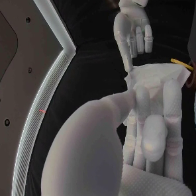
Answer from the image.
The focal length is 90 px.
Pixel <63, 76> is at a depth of 138.4 centimetres.
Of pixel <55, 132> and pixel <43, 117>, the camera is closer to pixel <55, 132>.
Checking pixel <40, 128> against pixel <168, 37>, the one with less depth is pixel <168, 37>.
